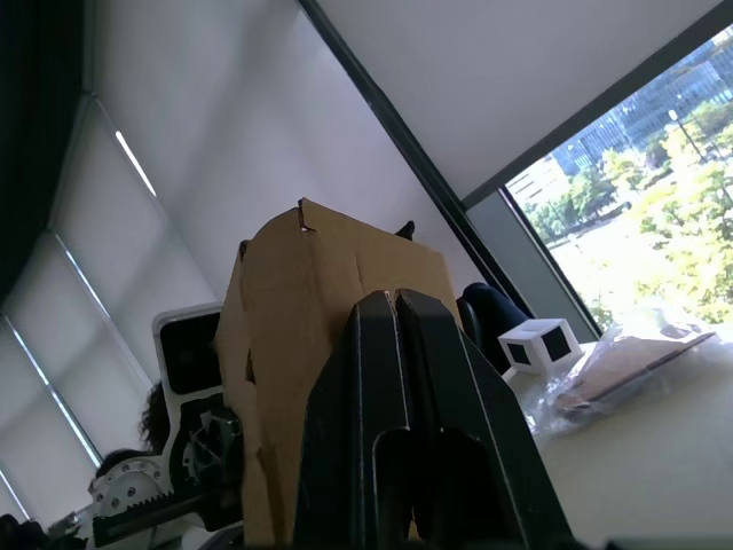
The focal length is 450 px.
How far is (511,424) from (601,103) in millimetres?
916

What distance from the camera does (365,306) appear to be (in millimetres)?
88

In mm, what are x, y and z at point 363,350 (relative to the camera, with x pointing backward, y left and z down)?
(-72, 1, 12)

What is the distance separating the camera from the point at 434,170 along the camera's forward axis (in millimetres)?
1122

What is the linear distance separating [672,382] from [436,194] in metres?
0.747

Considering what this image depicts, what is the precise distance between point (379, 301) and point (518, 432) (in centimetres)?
3.7

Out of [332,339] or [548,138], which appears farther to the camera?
[548,138]

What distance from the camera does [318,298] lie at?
0.331 feet

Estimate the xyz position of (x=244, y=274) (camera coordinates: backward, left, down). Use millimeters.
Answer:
(-122, 33, 0)

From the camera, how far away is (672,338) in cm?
49.8

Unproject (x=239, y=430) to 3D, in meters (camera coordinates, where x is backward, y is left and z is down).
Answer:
(-0.146, 0.042, 0.051)

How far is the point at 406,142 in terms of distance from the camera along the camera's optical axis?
114.7 centimetres

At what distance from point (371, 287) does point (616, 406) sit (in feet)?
1.574

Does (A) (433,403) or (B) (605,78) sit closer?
(A) (433,403)

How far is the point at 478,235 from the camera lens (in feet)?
3.502

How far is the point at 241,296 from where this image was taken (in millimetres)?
124

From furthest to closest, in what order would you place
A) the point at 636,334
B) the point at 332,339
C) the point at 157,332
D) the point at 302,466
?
the point at 636,334, the point at 157,332, the point at 332,339, the point at 302,466

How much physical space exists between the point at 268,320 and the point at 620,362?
0.533 meters

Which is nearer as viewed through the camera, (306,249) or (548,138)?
(306,249)

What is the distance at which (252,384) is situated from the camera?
0.121m

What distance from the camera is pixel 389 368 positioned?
0.069 m

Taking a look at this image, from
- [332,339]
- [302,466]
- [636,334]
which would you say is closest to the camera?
[302,466]

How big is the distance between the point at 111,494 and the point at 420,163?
3.328 ft
